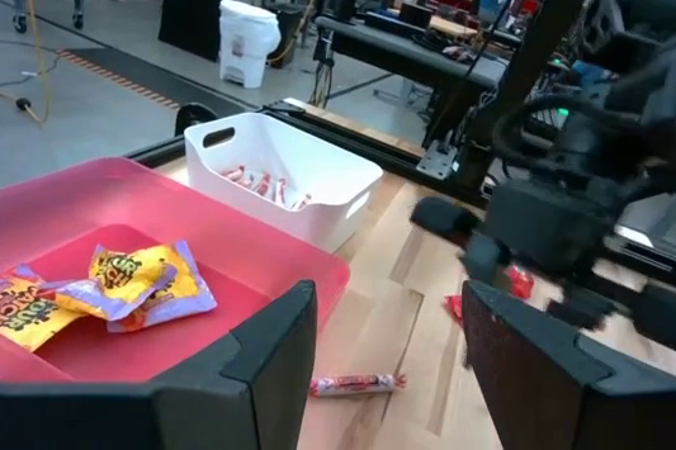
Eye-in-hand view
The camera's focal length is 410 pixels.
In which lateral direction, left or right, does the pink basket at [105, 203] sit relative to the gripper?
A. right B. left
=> B
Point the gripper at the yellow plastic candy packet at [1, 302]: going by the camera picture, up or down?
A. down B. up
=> A
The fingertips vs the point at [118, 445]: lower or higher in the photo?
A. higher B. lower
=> A
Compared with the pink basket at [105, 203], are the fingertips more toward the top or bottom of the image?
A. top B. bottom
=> B
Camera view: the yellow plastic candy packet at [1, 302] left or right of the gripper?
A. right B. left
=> B
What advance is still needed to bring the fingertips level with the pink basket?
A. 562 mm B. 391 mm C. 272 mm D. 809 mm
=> C
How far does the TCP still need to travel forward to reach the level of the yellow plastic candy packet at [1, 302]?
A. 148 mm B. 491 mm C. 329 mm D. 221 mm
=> A
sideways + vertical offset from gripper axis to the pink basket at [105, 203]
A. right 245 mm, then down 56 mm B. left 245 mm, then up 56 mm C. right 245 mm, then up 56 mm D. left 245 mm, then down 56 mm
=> D
